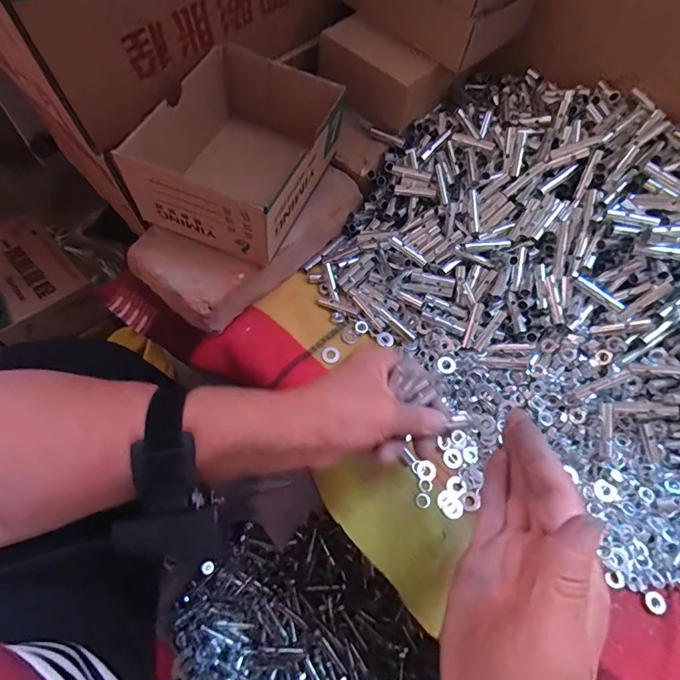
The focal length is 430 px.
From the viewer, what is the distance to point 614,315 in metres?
0.369

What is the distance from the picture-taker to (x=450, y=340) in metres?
0.411

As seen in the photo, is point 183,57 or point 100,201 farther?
point 100,201

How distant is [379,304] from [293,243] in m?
0.105

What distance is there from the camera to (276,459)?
0.277 metres

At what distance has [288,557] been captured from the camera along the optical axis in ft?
1.967

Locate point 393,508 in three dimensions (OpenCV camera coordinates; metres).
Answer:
(0.045, 0.141, 0.358)

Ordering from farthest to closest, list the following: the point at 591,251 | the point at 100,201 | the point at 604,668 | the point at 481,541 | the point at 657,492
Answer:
the point at 100,201 > the point at 591,251 > the point at 657,492 > the point at 604,668 > the point at 481,541

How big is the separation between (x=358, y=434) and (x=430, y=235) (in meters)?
0.256

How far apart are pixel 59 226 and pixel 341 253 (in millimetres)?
839

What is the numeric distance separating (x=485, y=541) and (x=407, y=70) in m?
0.439

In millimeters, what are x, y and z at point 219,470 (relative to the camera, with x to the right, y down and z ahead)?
(-78, 85, 275)

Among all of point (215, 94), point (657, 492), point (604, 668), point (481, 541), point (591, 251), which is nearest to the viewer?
point (481, 541)

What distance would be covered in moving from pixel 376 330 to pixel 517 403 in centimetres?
14.8

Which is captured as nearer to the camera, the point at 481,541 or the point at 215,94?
the point at 481,541

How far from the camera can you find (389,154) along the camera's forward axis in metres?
0.475

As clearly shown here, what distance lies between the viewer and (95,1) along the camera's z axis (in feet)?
1.025

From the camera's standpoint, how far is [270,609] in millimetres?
563

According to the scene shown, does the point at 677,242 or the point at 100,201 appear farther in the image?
the point at 100,201

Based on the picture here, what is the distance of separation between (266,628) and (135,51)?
25.63 inches

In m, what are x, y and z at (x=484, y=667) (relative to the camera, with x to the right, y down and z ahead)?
(0.065, 0.147, 0.191)

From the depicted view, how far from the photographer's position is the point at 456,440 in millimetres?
383

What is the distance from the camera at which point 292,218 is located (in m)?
0.404
